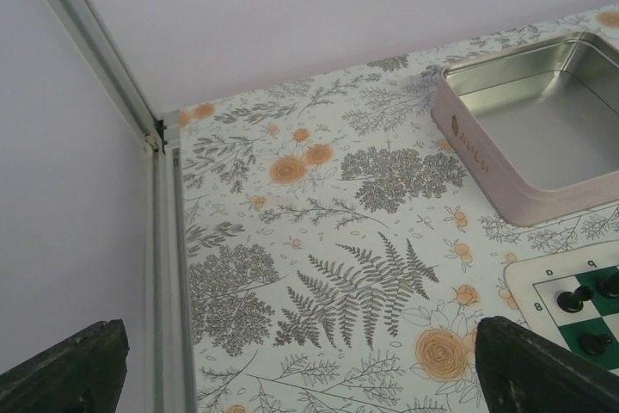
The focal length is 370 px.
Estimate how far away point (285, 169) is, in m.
0.42
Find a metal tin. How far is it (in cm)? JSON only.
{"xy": [544, 107], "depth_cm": 43.0}
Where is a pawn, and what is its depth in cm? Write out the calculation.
Pixel: (570, 300)
Opposite edges: (559, 306), (592, 294)
Apparent size = √((592 − 559)² + (306 − 294)²) = 35 px
True size ≈ 2.6 cm
Depth = focal length × true size ÷ apparent size = 370 × 2.6 ÷ 35 = 27.5 cm
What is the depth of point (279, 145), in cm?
44.5
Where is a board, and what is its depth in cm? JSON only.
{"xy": [547, 275], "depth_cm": 32.2}
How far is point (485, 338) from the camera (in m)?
0.09
